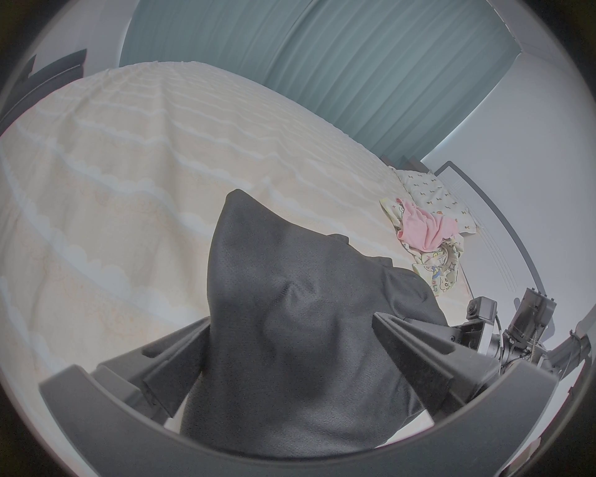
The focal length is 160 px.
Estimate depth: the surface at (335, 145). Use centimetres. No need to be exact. 55 cm
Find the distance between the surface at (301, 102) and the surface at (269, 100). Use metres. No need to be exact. 0.79 m
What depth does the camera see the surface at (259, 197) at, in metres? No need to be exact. 0.18 m
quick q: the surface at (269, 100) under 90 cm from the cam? Yep
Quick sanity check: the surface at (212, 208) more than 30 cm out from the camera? Nope
